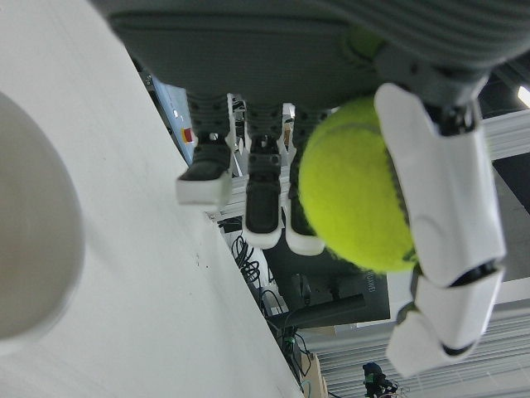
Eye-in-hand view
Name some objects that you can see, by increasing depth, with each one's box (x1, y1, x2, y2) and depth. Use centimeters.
1. white cup: [0, 93, 84, 355]; 17.2 cm
2. black monitor: [263, 230, 390, 328]; 115.8 cm

